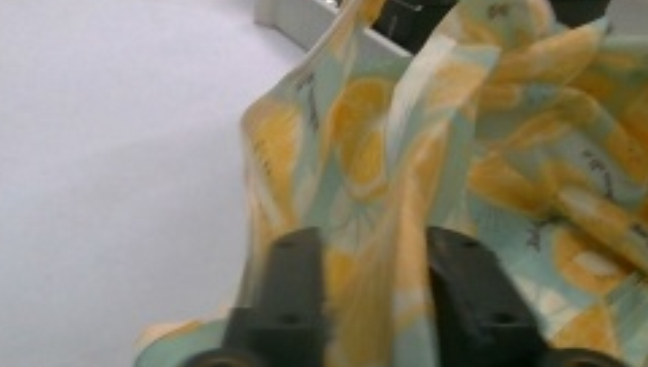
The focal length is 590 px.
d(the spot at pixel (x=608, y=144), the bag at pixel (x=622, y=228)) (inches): 1.4
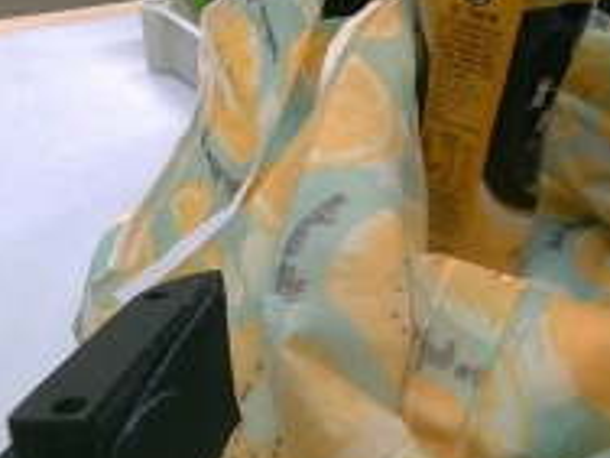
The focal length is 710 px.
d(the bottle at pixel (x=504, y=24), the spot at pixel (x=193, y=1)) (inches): 9.4
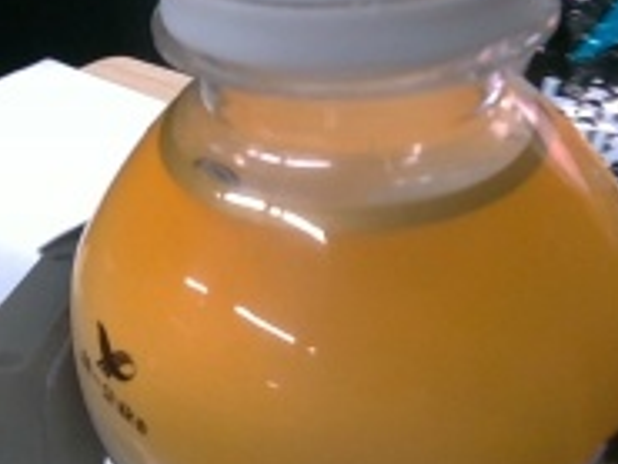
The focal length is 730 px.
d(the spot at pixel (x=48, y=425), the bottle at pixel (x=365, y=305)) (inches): 1.4
